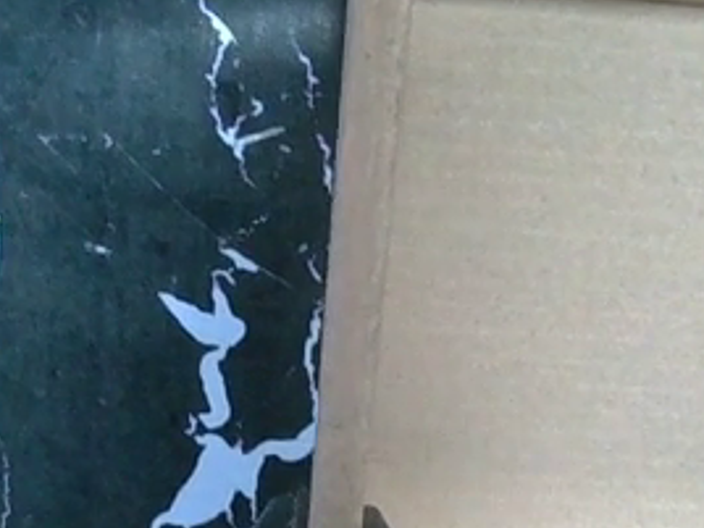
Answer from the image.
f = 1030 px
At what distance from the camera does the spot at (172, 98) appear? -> 6.0 inches
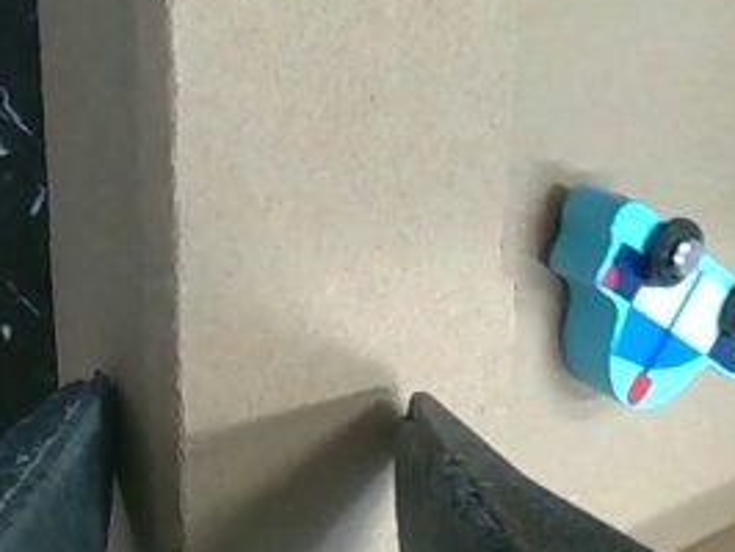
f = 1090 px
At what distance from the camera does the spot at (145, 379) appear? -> 5.2 inches
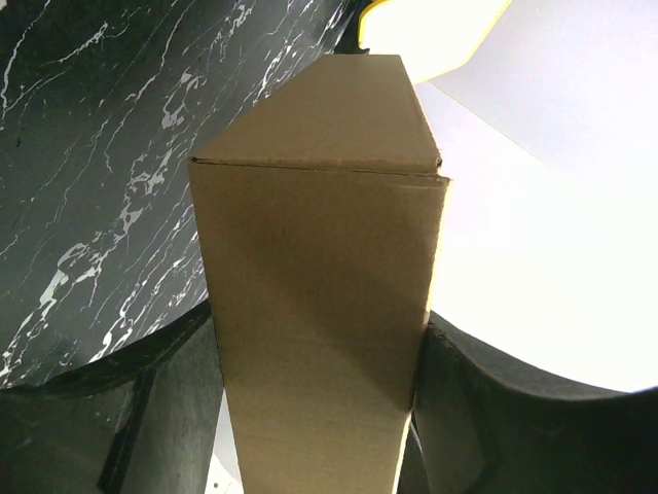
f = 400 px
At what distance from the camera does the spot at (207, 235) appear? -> 4.0 inches
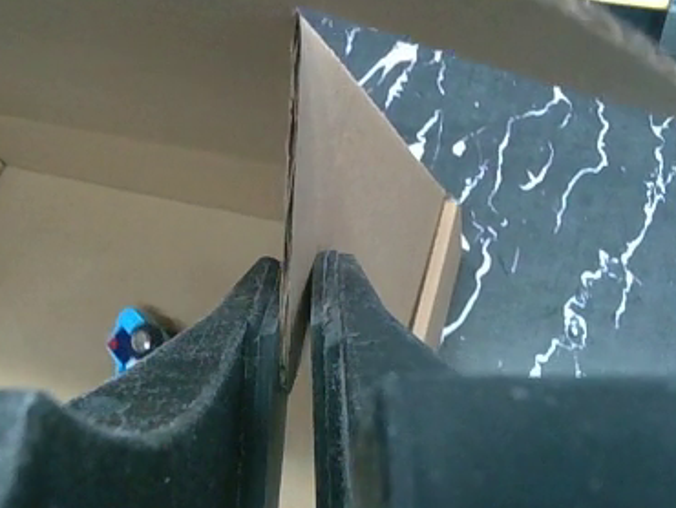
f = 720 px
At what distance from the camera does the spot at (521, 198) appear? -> 13.1 inches
